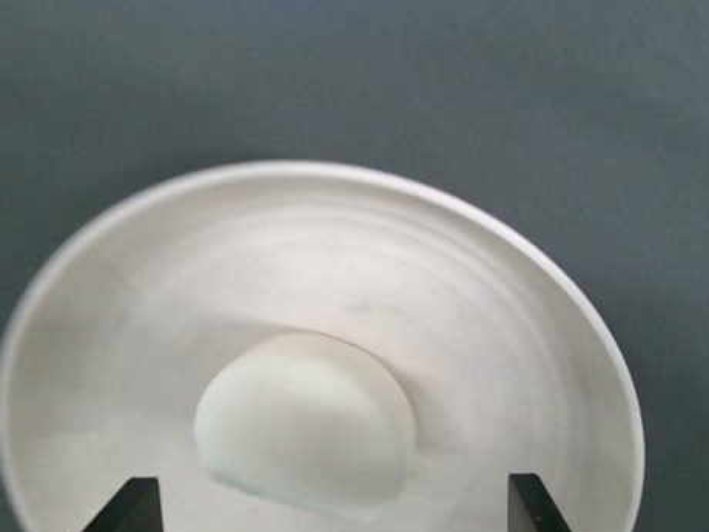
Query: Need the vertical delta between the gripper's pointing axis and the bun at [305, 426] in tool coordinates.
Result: up: 1.7 cm
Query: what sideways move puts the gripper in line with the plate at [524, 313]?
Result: right: 5.5 cm
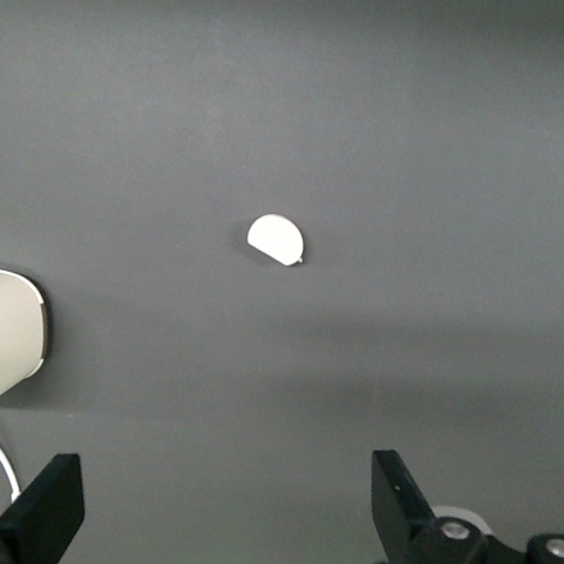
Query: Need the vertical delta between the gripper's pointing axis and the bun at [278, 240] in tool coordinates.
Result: up: 9.0 cm
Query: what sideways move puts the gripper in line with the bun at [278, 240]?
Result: right: 2.9 cm
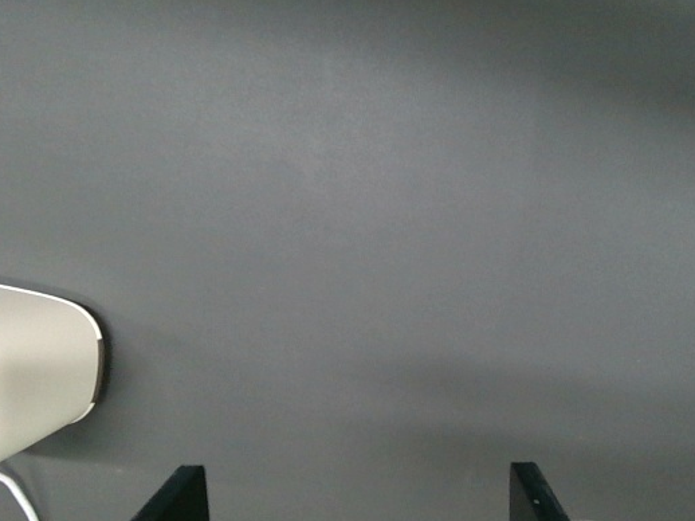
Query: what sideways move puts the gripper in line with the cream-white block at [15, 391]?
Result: left: 30.0 cm
